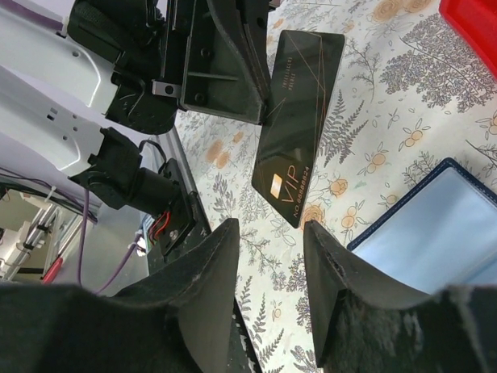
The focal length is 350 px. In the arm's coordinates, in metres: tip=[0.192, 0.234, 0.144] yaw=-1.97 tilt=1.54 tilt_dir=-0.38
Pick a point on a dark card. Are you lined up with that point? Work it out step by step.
Dark card: pixel (311, 50)
Spot straight below the gripper: (418, 304)
Gap right in the image ≈ 0.044 m, after correcting for the viewing angle (in raw pixels, the point is left of the landing spot)
Gap up in the image ≈ 0.063 m
Image right, in the arm's axes = (cos(yaw), sin(yaw)) = (cos(-1.97), sin(-1.97)) = (-0.389, -0.921)
Image up, in the arm's axes = (-sin(yaw), cos(yaw)) = (0.921, -0.389)
Move = gap right · image right + gap up · image up = 0.044 · (-0.389, -0.921) + 0.063 · (0.921, -0.389) = (0.041, -0.065) m
Target = tip + move = (0.192, 0.234) + (0.041, -0.065) = (0.233, 0.169) m
Length of the move = √(0.041² + (-0.065)²) = 0.077 m
Lined up (within 0.02 m)? 0.077 ≥ 0.02, so no
